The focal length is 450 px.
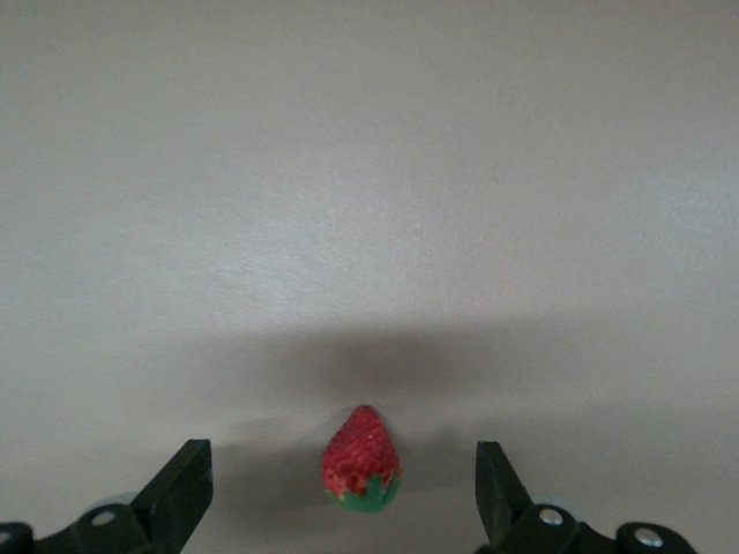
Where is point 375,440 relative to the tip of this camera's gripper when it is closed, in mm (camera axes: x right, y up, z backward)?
(11, 3, -3)

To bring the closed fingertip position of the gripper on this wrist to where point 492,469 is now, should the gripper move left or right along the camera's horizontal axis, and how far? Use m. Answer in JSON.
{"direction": "right", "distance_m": 0.045}

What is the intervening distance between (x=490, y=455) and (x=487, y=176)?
0.383ft

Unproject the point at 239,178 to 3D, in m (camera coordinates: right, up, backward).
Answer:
(-0.057, 0.044, -0.191)

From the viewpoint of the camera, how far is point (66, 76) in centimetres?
19.0

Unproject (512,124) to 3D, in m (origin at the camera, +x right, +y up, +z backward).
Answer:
(0.062, 0.070, -0.197)

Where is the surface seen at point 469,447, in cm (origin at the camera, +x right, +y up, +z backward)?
(4.1, -7.0, -19.0)

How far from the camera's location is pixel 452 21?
19.9cm

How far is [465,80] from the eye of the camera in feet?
0.648

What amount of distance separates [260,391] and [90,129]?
0.133 meters

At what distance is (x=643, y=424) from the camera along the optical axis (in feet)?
0.635

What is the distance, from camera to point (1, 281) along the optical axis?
0.608 ft

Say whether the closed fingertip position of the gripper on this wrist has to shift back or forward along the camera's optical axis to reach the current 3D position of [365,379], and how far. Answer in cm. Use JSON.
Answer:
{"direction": "forward", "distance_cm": 2.5}

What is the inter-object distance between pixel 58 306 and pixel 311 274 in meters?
0.107

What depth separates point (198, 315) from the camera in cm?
18.8

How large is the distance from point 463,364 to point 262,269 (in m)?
0.095

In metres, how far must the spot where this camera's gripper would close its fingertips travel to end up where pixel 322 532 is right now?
0.049

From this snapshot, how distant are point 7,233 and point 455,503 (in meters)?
0.221

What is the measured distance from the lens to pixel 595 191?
0.197 meters

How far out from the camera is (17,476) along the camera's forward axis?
182mm

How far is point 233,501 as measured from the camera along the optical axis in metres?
0.185

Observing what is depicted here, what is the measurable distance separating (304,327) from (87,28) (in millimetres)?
160
